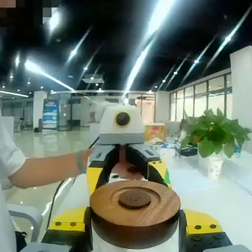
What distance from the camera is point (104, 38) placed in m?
3.269

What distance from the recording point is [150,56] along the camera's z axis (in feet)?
13.299

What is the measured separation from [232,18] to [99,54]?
340.9cm

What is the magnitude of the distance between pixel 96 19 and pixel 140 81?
3098 mm

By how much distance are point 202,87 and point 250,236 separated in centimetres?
542.9

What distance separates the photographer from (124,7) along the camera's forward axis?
217.9 cm

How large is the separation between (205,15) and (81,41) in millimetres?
2769

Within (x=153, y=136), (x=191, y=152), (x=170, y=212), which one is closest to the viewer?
(x=170, y=212)

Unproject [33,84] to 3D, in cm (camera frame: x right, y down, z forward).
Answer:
(-345.6, -155.0, 511.3)

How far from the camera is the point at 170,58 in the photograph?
13.544 feet

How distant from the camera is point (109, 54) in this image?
13.405 feet

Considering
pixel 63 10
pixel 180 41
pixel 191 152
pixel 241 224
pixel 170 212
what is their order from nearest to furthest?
pixel 170 212
pixel 241 224
pixel 191 152
pixel 63 10
pixel 180 41

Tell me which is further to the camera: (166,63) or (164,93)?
(164,93)

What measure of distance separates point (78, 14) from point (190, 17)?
6.772ft

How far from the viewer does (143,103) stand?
551.6 centimetres

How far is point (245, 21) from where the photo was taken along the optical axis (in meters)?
1.847

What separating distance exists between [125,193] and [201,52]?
4.340 m

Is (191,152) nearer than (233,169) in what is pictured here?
No

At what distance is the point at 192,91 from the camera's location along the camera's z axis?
5.312 metres

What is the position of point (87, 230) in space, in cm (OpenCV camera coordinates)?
(-2.3, 5.9, 7.5)

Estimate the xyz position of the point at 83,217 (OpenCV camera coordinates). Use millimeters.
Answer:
(-28, 57, 87)

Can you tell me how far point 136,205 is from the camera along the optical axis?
9.8 cm

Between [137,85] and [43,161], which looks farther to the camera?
[137,85]
